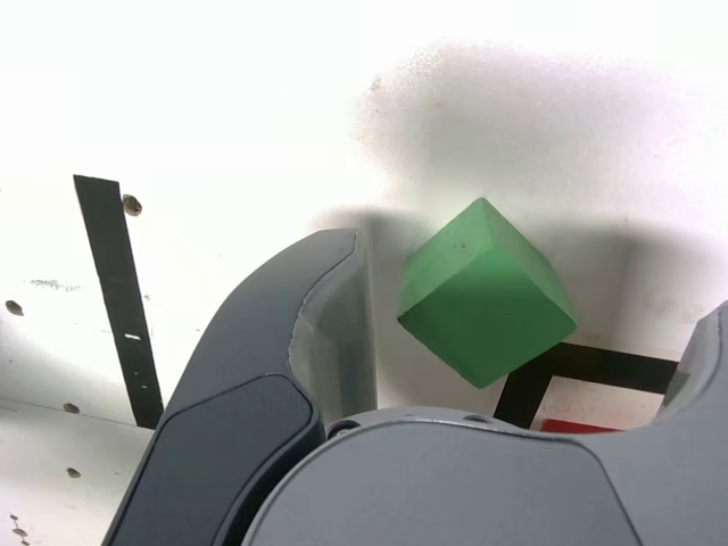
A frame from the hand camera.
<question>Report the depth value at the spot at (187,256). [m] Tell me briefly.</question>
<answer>From where the picture was taken, the spot at (187,256) is about 0.190 metres away.</answer>
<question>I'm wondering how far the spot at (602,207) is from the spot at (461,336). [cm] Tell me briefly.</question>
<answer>A string stretched from the spot at (461,336) to the spot at (602,207) would measure 6.9 centimetres.</answer>
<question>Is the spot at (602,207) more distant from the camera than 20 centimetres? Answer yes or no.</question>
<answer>No</answer>
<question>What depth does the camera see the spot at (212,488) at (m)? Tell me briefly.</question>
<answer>From the lens, the spot at (212,488) is about 0.061 metres away.</answer>
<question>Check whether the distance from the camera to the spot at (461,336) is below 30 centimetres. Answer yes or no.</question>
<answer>Yes</answer>
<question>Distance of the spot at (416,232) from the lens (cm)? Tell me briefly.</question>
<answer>The z-distance from the camera to the spot at (416,232) is 16.8 centimetres.</answer>
